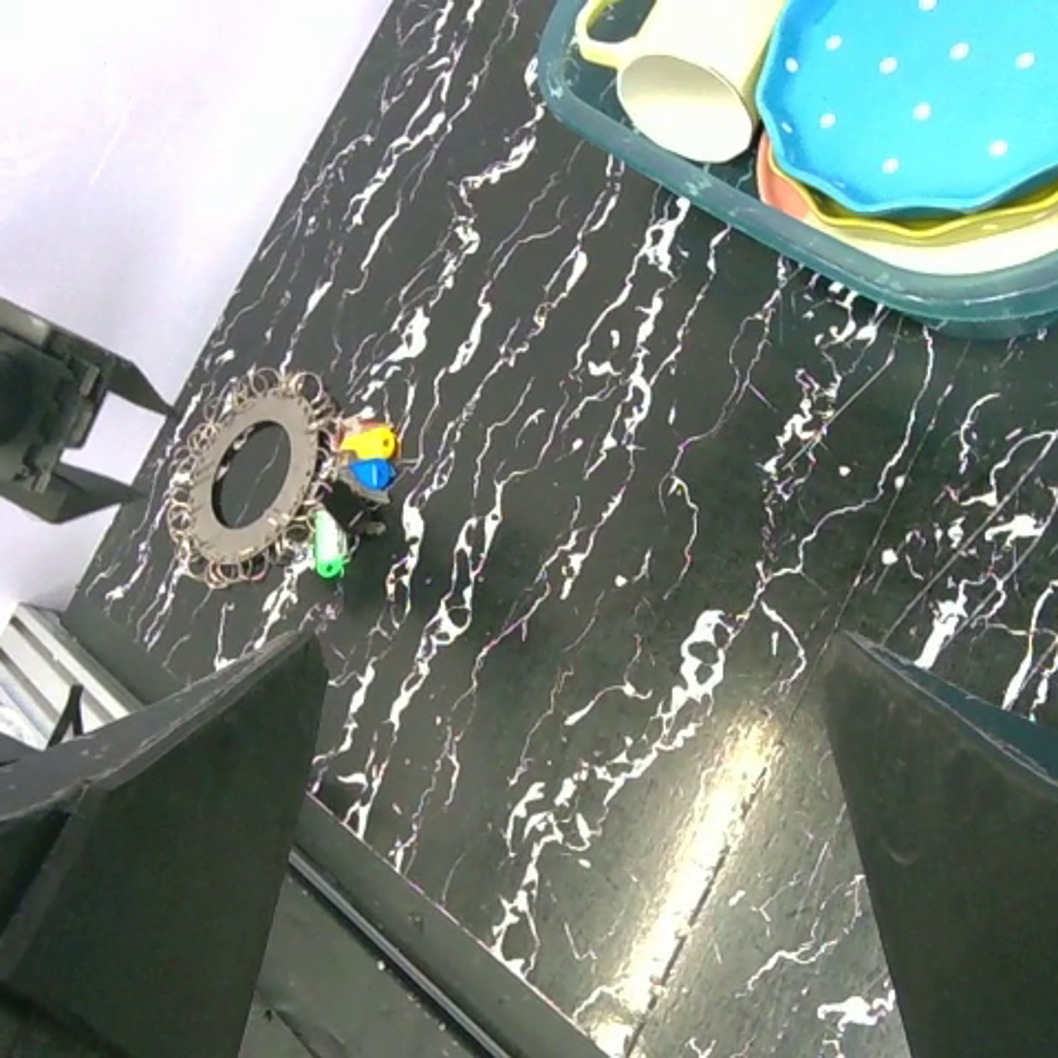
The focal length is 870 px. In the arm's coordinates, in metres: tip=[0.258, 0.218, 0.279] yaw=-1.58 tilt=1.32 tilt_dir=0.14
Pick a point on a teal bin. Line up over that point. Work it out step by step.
Teal bin: at (924, 300)
Where the gripper would land: (896, 803)
Error right in the image ≈ 0.055 m
Error up in the image ≈ 0.173 m
Image right, in the arm's axes = (cos(yaw), sin(yaw)) = (cos(-1.58), sin(-1.58)) = (-0.009, -1.000)
Image up, in the arm's axes = (-sin(yaw), cos(yaw)) = (1.000, -0.009)
Move = error right * image right + error up * image up = 0.055 * (-0.009, -1.000) + 0.173 * (1.000, -0.009) = (0.173, -0.057) m
New position = tip + move = (0.258, 0.218) + (0.173, -0.057) = (0.431, 0.161) m
Distance to move = sqrt(0.173^2 + (-0.057)^2) = 0.182 m
Already lined up (within 0.02 m)? 0.182 >= 0.02, so no
